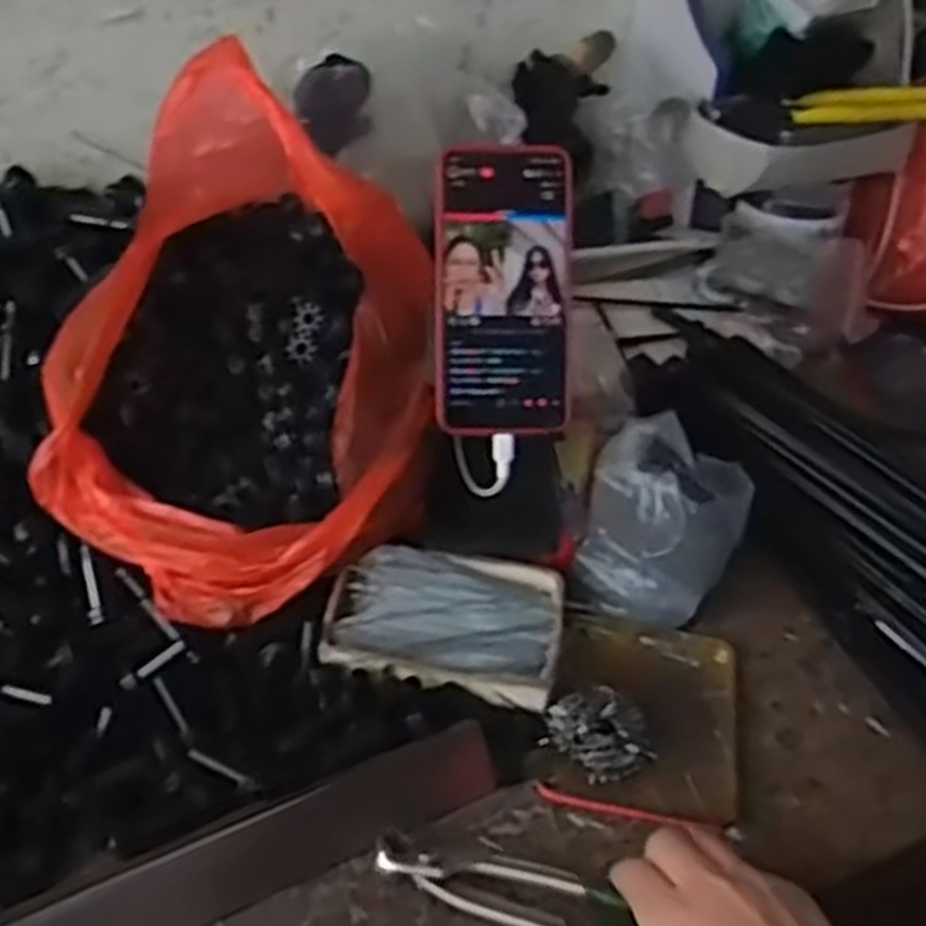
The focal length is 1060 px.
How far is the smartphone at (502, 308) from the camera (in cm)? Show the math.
Edge pixels: (502, 145), (502, 435)
True span across the line of sight ≈ 16.4 cm
Apparent span = 435 − 145 = 290 px
Depth = focal length × true span / apparent span = 1060 × 16.4 / 290 = 59.9 cm
